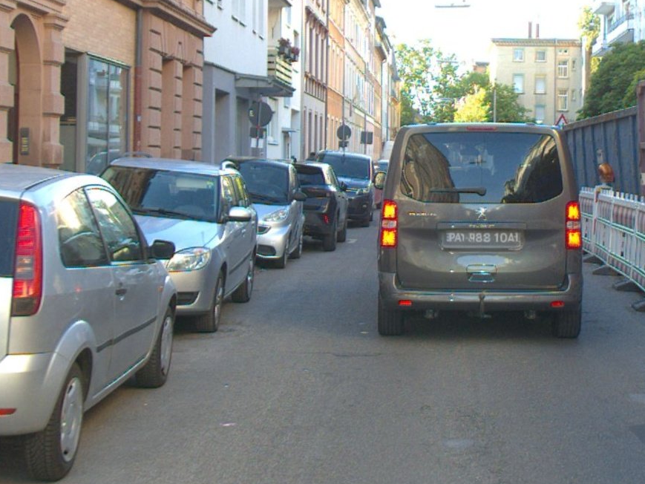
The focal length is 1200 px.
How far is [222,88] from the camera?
91.8ft

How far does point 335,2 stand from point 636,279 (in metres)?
49.4

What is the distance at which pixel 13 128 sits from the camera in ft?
53.7

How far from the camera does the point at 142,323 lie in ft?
24.5

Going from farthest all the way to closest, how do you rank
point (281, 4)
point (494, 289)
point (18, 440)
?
point (281, 4) → point (494, 289) → point (18, 440)

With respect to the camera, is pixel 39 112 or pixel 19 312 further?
pixel 39 112

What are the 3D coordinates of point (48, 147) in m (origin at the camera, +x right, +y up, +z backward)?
(-3.75, 1.25, -16.69)

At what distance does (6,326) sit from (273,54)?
108 ft

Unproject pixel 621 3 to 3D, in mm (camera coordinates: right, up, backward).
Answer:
(18327, 13935, -71837)

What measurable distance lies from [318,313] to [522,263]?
10.5 ft

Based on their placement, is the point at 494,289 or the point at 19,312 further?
the point at 494,289

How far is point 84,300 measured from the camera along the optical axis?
616 cm

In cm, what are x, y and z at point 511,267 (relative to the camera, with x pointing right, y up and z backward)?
(159, -21, -1005)

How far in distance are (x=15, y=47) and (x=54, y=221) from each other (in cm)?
955

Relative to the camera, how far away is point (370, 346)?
408 inches

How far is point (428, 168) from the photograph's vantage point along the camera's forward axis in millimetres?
10191

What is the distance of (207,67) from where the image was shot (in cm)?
2682

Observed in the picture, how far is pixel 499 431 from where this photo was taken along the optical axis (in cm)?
703

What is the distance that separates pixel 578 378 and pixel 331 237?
42.6 ft

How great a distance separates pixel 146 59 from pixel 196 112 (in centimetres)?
410

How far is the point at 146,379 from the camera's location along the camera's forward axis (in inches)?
330

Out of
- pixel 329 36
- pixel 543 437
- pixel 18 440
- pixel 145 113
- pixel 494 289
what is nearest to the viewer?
pixel 18 440

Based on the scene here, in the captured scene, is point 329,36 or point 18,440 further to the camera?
point 329,36
